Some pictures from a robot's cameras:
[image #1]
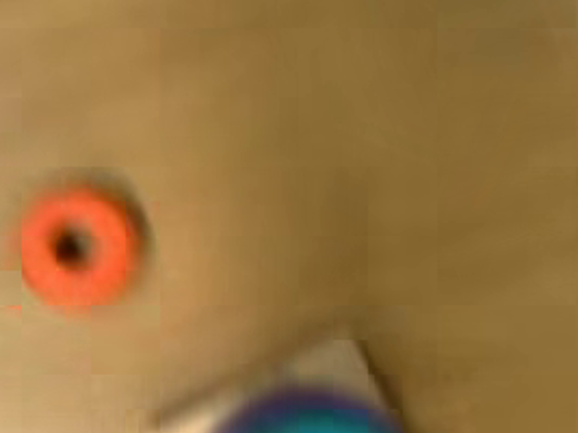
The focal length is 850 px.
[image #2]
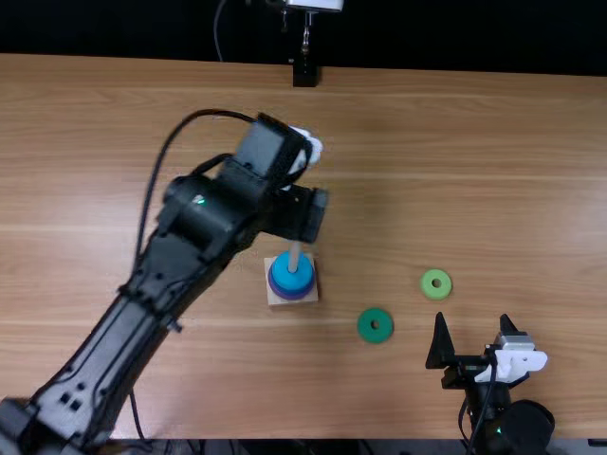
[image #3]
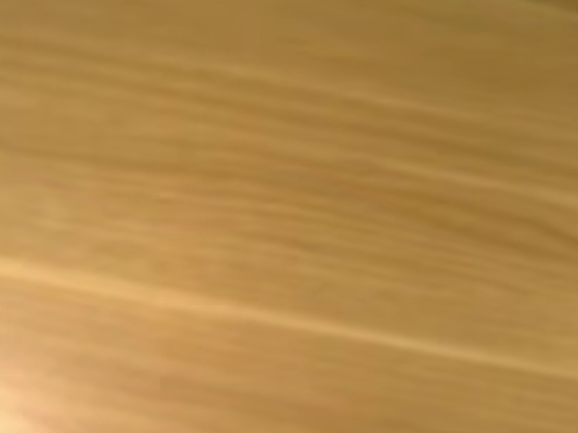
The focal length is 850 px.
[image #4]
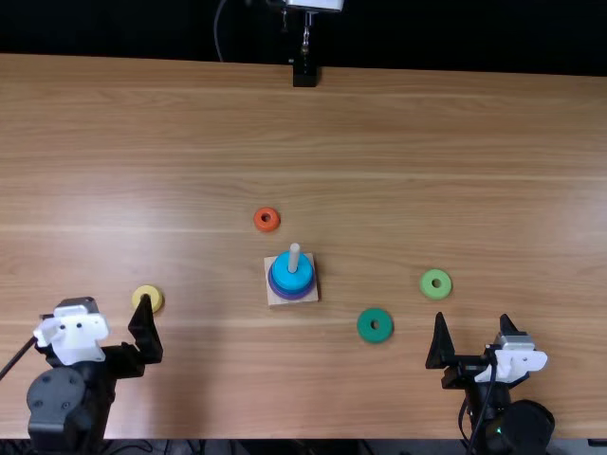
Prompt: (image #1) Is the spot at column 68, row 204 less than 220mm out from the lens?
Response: no

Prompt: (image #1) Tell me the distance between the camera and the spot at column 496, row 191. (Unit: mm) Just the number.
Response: 342

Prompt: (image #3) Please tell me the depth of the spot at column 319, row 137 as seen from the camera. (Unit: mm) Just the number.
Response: 423

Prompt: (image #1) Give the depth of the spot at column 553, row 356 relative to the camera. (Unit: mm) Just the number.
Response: 337

